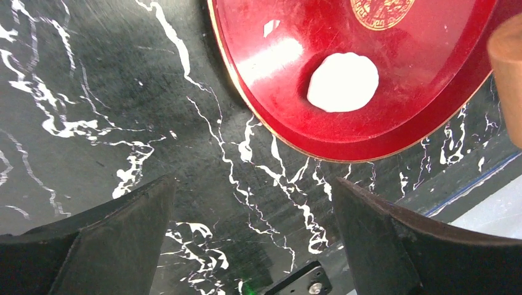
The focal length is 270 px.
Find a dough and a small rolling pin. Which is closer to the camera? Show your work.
Dough: pixel (345, 77), depth ≈ 21.6 cm
Small rolling pin: pixel (505, 43), depth ≈ 12.5 cm
Compare the depths: 12.5 < 21.6
Closer to the camera: small rolling pin
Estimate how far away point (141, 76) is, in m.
0.183
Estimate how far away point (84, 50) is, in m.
0.165
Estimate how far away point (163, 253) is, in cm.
25.2
